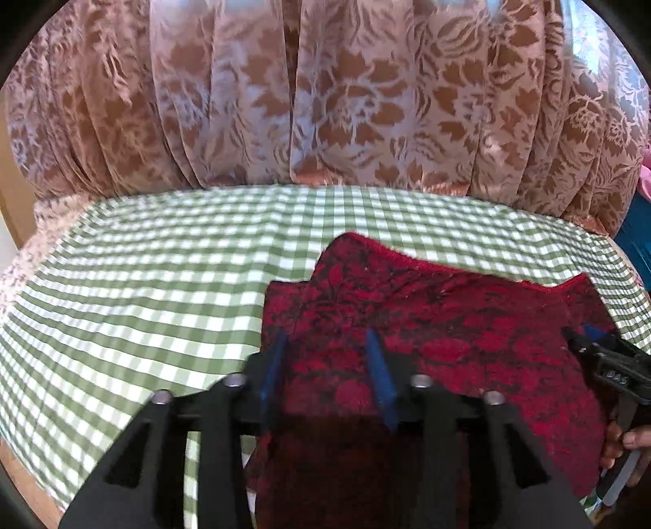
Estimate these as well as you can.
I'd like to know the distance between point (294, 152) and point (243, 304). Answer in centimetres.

28.1cm

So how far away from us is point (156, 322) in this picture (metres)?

0.206m

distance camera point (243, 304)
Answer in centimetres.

22.4cm

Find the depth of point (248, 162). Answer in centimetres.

40.5cm

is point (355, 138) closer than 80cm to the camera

yep

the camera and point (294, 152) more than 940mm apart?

nope

